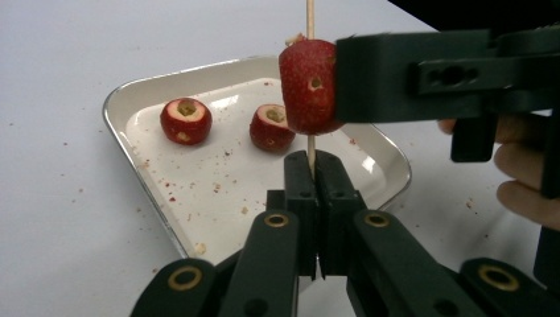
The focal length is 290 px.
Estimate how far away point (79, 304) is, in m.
0.112
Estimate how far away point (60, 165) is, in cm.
14.9
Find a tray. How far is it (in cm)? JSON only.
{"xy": [206, 181], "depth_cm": 15.9}
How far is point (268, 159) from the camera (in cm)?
18.1
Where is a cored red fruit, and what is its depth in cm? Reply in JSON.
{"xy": [185, 116], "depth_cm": 16.5}
